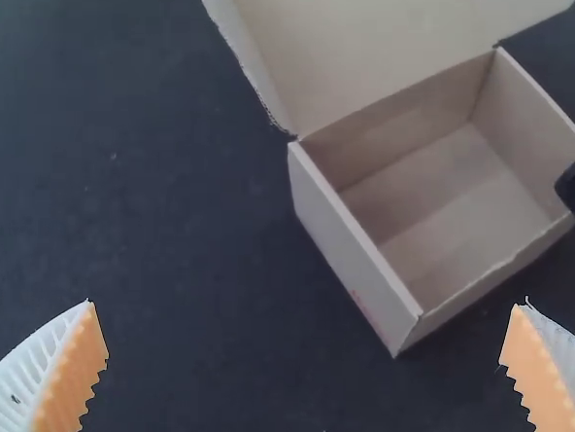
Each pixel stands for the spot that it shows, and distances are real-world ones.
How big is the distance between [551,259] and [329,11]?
0.243 m

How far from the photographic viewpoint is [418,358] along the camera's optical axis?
0.338 metres

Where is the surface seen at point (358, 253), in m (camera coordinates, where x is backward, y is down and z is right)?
(-0.295, 0.021, 0.039)

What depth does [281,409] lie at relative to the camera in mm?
327

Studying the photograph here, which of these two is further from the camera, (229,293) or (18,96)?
(18,96)

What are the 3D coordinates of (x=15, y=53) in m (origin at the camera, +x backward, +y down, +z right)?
(-0.504, -0.187, -0.313)

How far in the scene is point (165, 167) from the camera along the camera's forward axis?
416 mm

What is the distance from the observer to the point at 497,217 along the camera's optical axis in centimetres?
38.2

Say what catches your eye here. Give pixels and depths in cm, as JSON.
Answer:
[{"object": "box", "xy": [361, 250], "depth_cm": 28.7}]

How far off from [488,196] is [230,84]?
0.774 feet

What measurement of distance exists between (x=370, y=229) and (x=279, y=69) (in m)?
0.138

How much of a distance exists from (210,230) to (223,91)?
5.20 inches

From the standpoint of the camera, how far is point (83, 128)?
441mm

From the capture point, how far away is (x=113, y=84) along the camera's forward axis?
0.464 meters

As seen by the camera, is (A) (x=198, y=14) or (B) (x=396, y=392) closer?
(B) (x=396, y=392)

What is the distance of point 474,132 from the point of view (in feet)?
1.374

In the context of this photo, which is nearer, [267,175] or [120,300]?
[120,300]

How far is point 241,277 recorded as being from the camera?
370 mm
